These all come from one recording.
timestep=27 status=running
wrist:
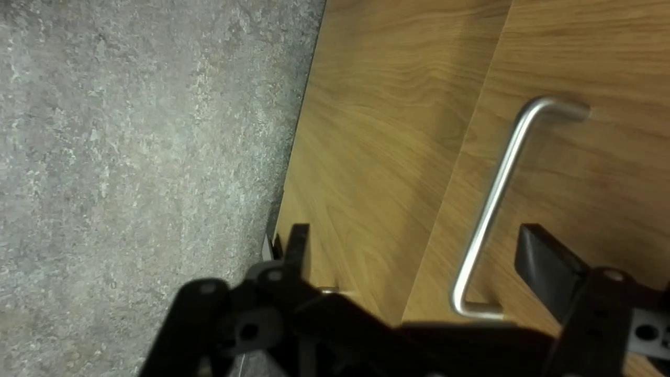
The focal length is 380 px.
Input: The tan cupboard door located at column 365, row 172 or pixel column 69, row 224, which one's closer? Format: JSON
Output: {"result": "tan cupboard door located at column 365, row 172"}
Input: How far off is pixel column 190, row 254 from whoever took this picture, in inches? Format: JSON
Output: {"result_in": 37.5}
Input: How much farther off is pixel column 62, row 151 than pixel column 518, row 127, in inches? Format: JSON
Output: {"result_in": 24.7}
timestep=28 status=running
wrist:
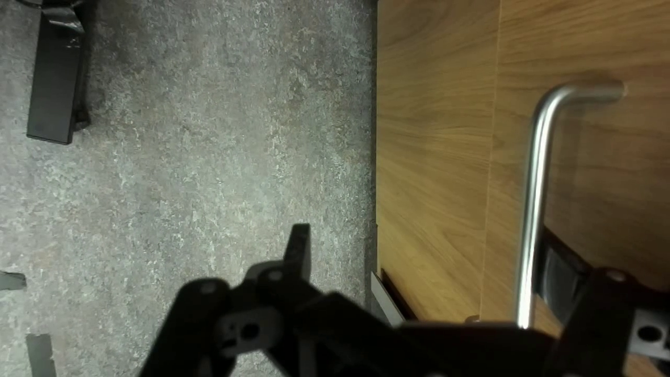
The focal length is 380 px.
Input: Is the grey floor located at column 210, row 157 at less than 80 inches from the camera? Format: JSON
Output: {"result": true}
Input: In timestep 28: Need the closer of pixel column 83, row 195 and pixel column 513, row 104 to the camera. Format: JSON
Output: {"result": "pixel column 513, row 104"}
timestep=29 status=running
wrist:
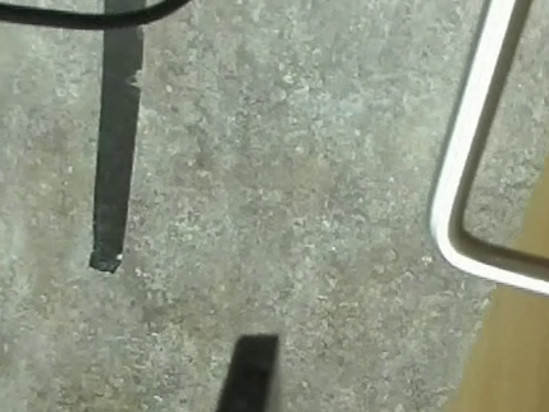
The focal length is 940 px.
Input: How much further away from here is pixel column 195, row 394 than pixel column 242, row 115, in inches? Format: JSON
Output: {"result_in": 14.9}
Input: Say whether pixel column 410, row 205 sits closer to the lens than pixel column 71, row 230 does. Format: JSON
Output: {"result": true}
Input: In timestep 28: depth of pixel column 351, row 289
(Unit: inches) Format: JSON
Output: {"result_in": 39.2}
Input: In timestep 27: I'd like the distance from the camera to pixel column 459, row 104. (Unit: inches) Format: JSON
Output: {"result_in": 10.7}
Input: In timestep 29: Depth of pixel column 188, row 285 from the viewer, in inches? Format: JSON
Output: {"result_in": 54.0}
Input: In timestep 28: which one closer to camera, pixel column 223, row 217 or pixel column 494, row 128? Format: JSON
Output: {"result": "pixel column 494, row 128"}
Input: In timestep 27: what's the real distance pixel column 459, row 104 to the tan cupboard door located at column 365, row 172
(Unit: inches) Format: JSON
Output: {"result_in": 6.1}
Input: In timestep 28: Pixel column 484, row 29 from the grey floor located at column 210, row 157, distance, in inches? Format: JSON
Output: {"result_in": 25.2}
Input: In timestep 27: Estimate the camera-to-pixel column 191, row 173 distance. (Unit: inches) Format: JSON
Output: {"result_in": 35.0}
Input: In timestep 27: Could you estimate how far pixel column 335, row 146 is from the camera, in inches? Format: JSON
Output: {"result_in": 20.9}
